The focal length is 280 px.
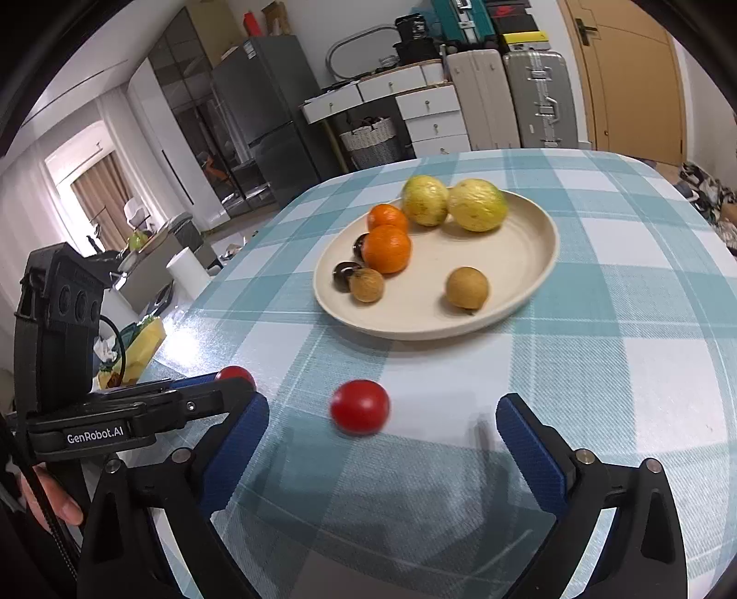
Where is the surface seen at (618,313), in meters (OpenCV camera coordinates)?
(0.161, -0.004, 0.143)

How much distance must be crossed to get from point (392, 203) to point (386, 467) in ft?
0.853

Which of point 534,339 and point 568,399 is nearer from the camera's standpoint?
point 568,399

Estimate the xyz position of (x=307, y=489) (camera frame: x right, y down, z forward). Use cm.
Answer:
(-4.3, 9.7, 13.6)

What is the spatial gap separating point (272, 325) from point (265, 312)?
0.097 feet

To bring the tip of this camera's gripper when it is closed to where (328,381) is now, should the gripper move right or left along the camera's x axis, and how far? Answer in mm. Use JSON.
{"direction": "left", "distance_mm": 38}

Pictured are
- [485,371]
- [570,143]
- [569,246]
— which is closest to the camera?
[485,371]

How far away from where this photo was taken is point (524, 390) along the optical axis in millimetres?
138

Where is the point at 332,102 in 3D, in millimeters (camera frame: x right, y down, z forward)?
(-333, -1468, 1485)

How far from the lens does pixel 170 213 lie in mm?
2777

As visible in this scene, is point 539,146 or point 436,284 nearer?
point 436,284

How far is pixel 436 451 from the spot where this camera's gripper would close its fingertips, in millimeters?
42

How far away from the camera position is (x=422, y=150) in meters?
1.597

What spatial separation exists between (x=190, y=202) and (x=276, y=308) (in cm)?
382.2

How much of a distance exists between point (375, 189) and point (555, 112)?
1.511 meters

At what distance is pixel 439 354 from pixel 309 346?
102mm

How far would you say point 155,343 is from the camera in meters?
0.482

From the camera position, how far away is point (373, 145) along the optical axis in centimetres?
165.9

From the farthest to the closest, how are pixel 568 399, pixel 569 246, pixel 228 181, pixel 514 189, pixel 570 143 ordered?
pixel 228 181
pixel 570 143
pixel 514 189
pixel 569 246
pixel 568 399

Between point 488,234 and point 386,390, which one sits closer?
point 386,390

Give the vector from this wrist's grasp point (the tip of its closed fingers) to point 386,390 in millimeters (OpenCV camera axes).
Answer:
(2, 7, 39)

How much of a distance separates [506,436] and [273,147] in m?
2.537

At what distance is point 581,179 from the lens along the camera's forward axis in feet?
0.907

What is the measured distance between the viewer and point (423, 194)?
0.815 feet

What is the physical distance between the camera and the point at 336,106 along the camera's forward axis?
1.503 m

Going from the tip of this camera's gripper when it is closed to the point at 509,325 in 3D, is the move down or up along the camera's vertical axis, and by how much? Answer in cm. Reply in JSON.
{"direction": "up", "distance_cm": 3.2}

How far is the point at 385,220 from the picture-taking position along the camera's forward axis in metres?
0.246
